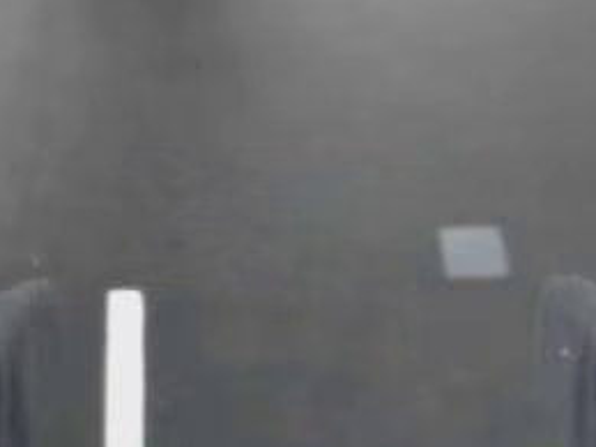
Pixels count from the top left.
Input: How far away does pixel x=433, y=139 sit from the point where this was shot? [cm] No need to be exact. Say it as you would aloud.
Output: Forty-eight centimetres.
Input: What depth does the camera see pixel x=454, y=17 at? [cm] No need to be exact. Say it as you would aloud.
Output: Fifty-one centimetres.
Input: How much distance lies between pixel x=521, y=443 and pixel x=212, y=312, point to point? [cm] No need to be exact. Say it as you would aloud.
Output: Ten centimetres.
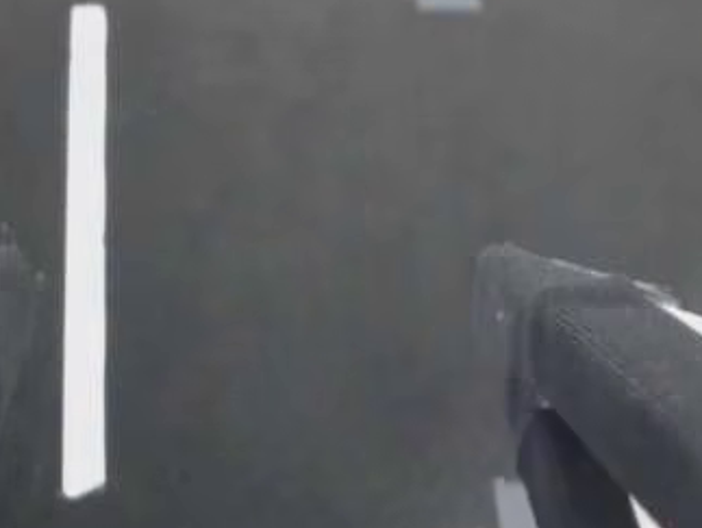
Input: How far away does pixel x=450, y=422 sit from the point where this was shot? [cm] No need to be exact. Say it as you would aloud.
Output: Thirty-four centimetres.
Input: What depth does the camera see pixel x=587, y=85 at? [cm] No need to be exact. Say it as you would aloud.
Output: Forty centimetres.
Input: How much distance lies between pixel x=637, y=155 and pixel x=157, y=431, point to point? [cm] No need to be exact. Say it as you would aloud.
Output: Sixteen centimetres.
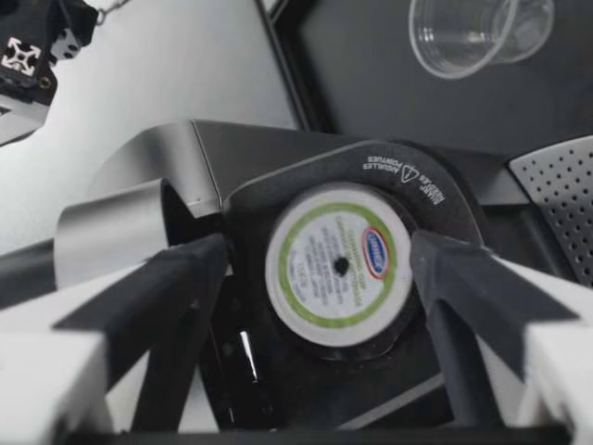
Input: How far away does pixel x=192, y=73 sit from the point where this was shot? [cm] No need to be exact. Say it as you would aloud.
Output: Sixty-nine centimetres.
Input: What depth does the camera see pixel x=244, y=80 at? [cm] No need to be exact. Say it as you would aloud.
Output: Sixty-nine centimetres.
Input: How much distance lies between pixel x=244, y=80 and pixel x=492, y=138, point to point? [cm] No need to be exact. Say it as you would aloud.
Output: Thirty-three centimetres.
